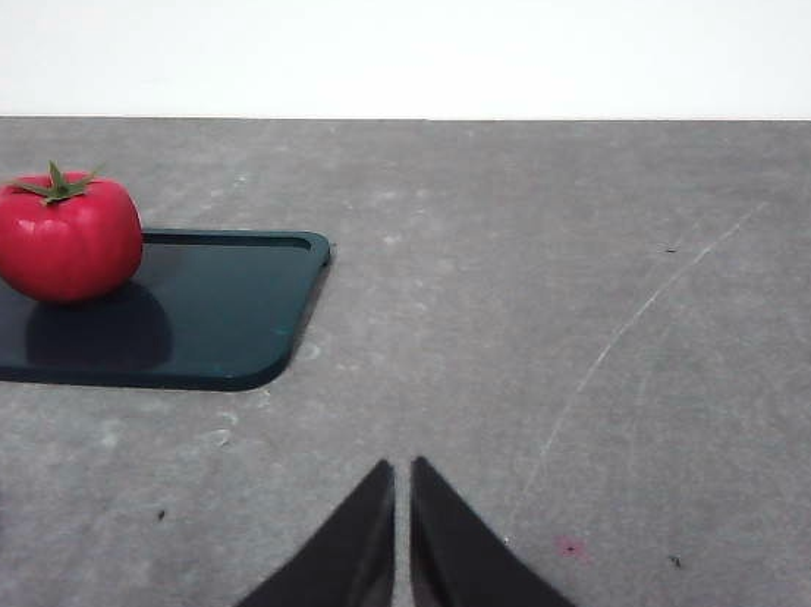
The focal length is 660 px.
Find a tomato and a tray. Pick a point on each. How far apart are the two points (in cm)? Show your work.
Tomato: at (62, 236), depth ~ 35.3 cm
Tray: at (213, 317), depth ~ 37.3 cm
Difference across the image ~ 8.5 cm
Depth difference = 37.3 - 35.3 = 2.0 cm
Total distance = sqrt(difference across the image**2 + depth difference**2) = sqrt(8.5**2 + 2.0**2) = 8.7 cm
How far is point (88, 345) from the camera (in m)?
0.353
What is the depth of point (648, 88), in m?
0.649
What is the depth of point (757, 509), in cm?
25.8
